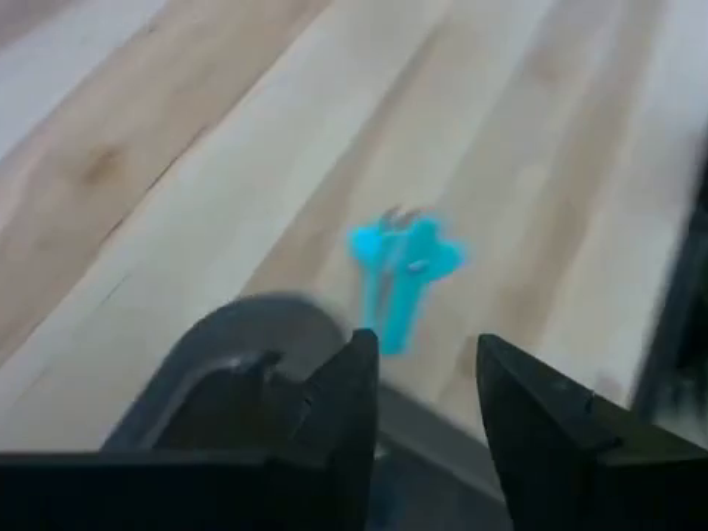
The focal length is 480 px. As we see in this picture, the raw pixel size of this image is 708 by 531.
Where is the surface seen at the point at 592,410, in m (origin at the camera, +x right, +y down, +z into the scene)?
(0.035, 0.021, 0.067)

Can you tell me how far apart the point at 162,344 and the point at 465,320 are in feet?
0.399

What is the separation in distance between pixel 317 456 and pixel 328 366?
30 mm

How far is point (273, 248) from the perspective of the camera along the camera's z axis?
18.4cm

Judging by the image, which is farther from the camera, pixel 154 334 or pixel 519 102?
pixel 519 102

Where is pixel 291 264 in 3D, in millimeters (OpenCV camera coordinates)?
(-24, 0, 185)

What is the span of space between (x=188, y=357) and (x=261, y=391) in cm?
2.8

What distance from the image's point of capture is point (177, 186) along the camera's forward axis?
0.576ft

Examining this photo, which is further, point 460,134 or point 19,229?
point 460,134

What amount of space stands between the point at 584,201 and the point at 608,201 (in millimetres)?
18

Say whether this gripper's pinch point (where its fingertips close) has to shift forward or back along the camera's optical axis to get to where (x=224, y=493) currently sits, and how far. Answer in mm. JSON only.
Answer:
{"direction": "back", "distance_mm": 72}

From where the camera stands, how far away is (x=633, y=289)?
25.1cm

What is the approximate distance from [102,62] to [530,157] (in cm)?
19.2

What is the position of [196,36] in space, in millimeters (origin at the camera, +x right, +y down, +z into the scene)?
(-60, -89, 189)

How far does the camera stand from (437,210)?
0.214 metres

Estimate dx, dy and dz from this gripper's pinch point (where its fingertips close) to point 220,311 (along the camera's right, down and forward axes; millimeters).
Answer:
(-64, -4, 63)

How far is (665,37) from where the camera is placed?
1.002 feet

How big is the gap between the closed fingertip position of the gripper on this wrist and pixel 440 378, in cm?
9.6

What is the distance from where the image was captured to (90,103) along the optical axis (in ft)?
0.559

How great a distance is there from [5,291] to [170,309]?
0.047 metres

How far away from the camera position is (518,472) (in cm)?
7.9

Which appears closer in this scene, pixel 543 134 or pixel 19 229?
pixel 19 229

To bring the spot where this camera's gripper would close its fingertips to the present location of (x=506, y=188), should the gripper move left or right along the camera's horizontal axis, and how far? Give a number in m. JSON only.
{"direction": "right", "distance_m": 0.058}

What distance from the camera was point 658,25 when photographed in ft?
1.000

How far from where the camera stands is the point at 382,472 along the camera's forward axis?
179mm
